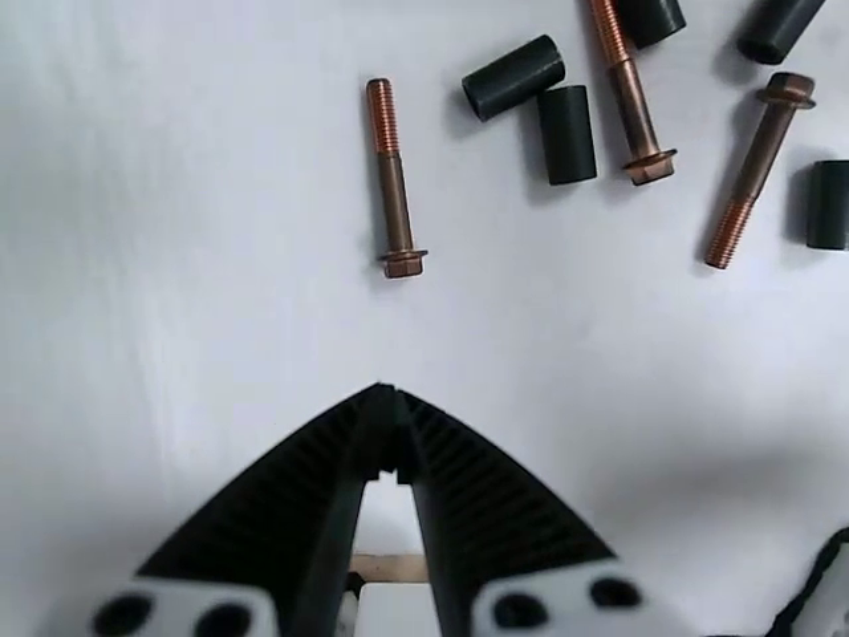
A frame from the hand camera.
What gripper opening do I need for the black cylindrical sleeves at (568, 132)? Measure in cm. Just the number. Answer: 1.7
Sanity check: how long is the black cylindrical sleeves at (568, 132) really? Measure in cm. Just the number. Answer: 3.4
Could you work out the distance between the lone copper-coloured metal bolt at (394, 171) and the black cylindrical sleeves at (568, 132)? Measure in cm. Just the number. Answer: 6.6
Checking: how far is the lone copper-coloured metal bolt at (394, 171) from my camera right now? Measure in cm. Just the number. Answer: 22.9
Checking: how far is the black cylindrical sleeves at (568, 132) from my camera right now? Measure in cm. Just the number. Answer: 22.0
